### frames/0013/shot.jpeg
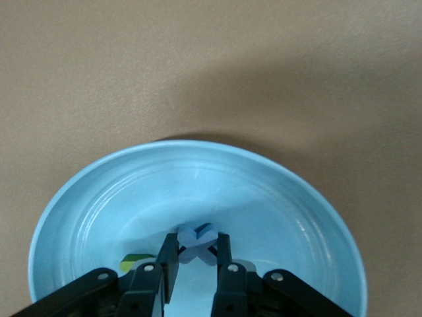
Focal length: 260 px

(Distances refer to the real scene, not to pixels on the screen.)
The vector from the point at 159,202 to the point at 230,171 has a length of 49 mm.
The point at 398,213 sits 153 mm from the camera.
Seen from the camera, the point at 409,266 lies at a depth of 161 mm.
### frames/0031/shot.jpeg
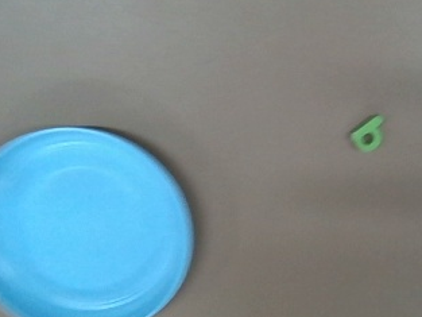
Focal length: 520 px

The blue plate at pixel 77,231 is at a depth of 514 mm.
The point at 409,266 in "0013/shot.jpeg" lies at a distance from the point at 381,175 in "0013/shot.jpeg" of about 65 mm.
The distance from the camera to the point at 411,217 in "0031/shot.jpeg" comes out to 484 mm.
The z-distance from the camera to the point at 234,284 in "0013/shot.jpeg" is 104 mm.
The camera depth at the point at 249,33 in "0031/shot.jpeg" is 461 mm.
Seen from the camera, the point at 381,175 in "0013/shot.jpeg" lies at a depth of 149 mm.
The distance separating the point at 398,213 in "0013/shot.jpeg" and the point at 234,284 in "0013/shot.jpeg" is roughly 116 mm.
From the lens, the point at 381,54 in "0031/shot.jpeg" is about 453 mm away.
